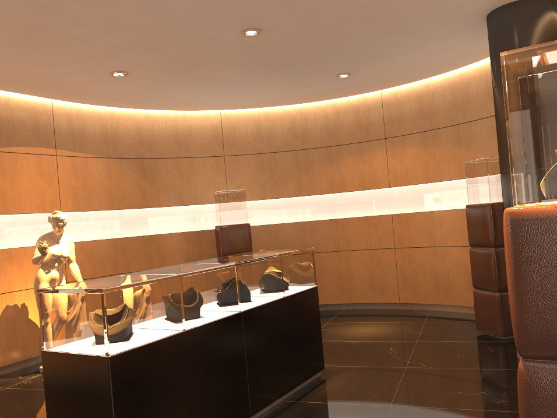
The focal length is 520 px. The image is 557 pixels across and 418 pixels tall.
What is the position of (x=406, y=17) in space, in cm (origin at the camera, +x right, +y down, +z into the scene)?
(121, -180, 488)

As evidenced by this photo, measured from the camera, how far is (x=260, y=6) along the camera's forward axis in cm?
434

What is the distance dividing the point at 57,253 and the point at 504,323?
16.5 feet

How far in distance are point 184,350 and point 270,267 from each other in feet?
3.87

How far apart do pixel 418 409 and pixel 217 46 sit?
3.82 meters

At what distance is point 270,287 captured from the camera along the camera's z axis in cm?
427

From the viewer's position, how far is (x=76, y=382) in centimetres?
298

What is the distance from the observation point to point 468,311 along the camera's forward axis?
7.13 metres

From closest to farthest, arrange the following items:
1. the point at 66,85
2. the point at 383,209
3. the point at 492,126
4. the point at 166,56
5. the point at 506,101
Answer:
the point at 506,101 < the point at 166,56 < the point at 66,85 < the point at 492,126 < the point at 383,209

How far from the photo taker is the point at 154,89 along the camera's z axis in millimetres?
6639

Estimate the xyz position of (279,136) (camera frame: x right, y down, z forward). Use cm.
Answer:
(2, -117, 834)

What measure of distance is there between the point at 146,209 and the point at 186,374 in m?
4.72

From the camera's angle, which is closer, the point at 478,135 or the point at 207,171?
the point at 478,135

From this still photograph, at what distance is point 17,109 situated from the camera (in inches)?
251

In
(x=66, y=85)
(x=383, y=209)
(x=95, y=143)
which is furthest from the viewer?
(x=383, y=209)

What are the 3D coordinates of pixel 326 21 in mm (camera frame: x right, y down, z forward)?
(445, -1737, 4801)

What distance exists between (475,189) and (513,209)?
177 inches

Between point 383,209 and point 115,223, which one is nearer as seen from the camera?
point 115,223

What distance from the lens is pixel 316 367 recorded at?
4.80 metres

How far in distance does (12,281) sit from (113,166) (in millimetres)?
2109

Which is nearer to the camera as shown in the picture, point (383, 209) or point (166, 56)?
point (166, 56)

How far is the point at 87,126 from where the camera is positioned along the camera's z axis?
7.20 m

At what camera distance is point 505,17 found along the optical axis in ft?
15.6
